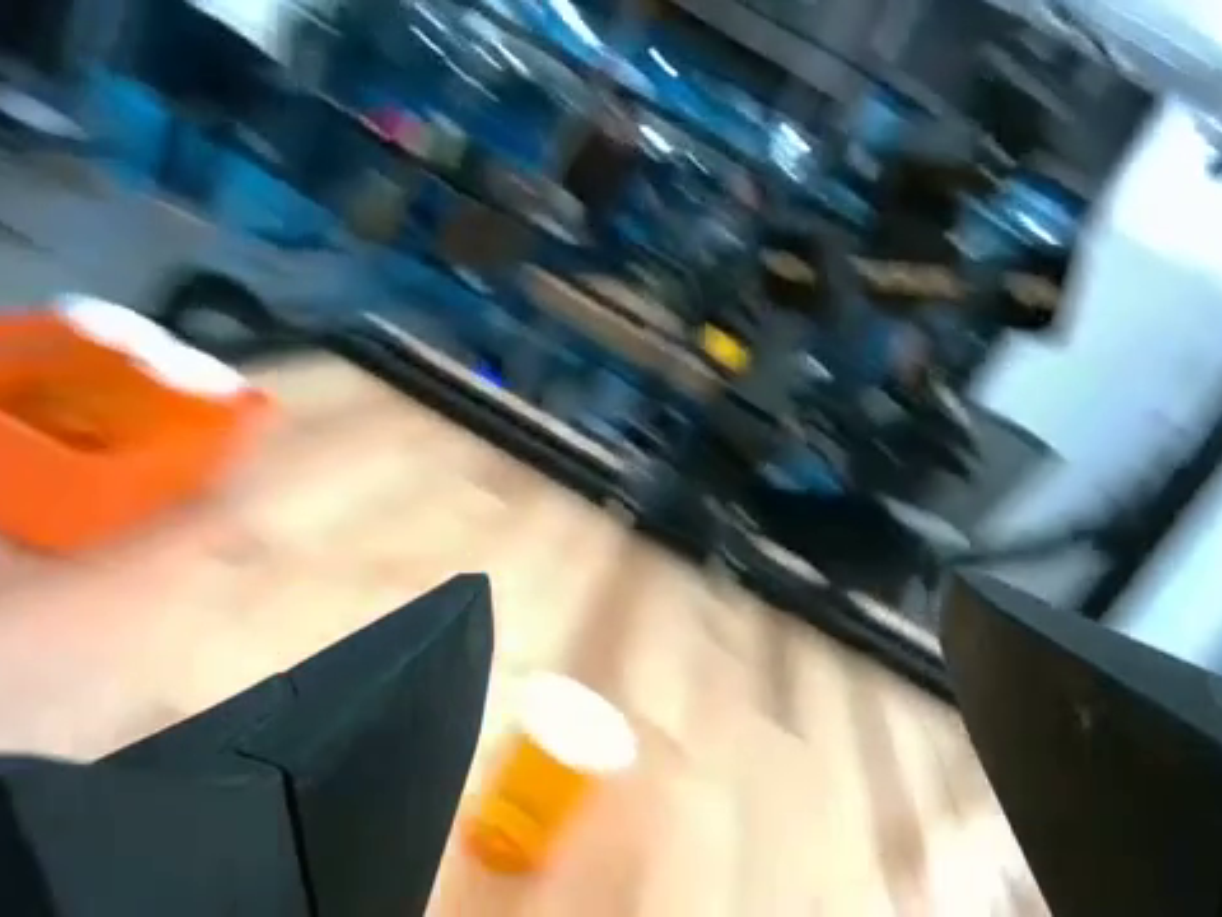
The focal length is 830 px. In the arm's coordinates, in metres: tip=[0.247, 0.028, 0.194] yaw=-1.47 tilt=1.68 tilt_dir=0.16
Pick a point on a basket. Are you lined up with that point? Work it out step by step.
Basket: at (59, 492)
Spot straight below the gripper: below the image
Offset right in the image ~ -0.200 m
Offset up in the image ~ 0.220 m
Image right, in the arm's axes = (cos(yaw), sin(yaw)) = (cos(-1.47), sin(-1.47)) = (0.101, -0.995)
Image up, in the arm's axes = (-sin(yaw), cos(yaw)) = (0.995, 0.101)
Move = offset right * image right + offset up * image up = -0.200 * (0.101, -0.995) + 0.220 * (0.995, 0.101) = (0.199, 0.221) m
Target = tip + move = (0.247, 0.028) + (0.199, 0.221) = (0.446, 0.249) m
Length of the move = sqrt(0.199**2 + 0.221**2) = 0.297 m
Lined up (within 0.02 m)? 0.297 >= 0.02, so no
